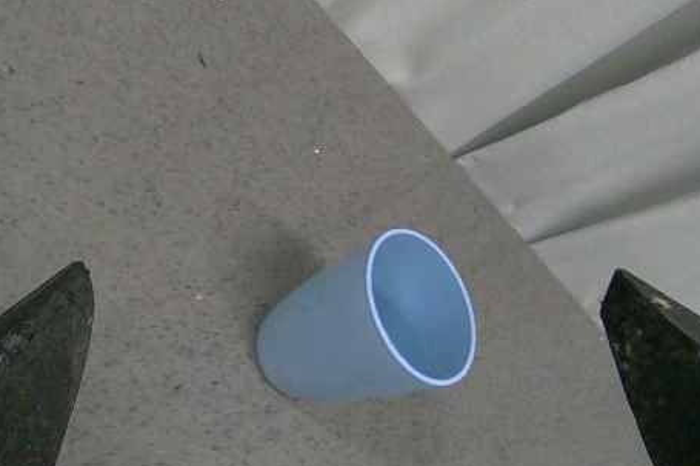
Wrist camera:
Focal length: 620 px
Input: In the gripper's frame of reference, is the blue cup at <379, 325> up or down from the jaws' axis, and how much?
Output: down by 122 millimetres
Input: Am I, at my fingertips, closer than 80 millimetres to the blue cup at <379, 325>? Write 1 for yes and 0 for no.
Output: 0
